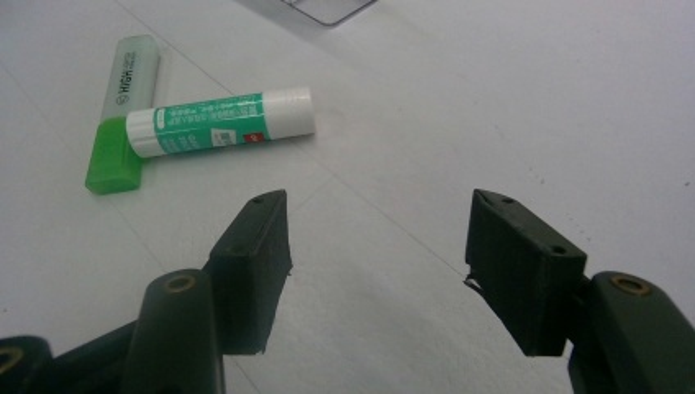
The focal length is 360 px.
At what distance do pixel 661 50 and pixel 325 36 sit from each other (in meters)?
0.23

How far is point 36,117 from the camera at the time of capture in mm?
220

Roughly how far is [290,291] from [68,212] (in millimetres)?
127

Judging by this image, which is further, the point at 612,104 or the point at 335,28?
the point at 335,28

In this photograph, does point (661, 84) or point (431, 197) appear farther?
point (661, 84)

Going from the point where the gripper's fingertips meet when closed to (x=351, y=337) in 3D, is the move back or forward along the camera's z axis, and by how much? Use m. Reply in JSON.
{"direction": "forward", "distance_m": 0.036}

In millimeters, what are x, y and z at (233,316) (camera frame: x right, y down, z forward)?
(-23, 24, 71)

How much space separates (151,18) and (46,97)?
0.311ft

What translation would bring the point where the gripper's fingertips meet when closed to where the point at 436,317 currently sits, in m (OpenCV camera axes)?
(0.030, 0.045, 0.039)

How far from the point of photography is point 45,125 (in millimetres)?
216

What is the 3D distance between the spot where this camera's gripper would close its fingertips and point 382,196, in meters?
0.07

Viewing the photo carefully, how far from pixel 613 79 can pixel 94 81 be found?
0.34 m

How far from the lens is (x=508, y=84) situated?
0.732 ft

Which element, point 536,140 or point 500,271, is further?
point 536,140

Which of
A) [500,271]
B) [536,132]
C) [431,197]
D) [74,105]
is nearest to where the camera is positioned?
[500,271]

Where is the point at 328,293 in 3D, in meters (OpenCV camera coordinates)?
(-0.008, 0.043, 0.158)

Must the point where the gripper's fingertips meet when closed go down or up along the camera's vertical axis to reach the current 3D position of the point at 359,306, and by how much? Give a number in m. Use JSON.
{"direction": "down", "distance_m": 0.041}

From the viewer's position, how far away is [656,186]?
18.2 cm

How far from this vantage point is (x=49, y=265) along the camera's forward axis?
0.17 m

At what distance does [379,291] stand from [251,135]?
0.339 ft

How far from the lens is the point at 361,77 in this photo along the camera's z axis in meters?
0.23

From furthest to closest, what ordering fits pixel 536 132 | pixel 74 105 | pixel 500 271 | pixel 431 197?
pixel 74 105
pixel 536 132
pixel 431 197
pixel 500 271

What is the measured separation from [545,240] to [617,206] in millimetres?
141

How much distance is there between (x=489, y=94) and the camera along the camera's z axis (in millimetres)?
219

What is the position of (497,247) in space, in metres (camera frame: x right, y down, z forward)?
(0.036, 0.012, 0.085)

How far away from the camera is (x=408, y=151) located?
0.647 feet

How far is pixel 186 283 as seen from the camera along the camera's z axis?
6.6 centimetres
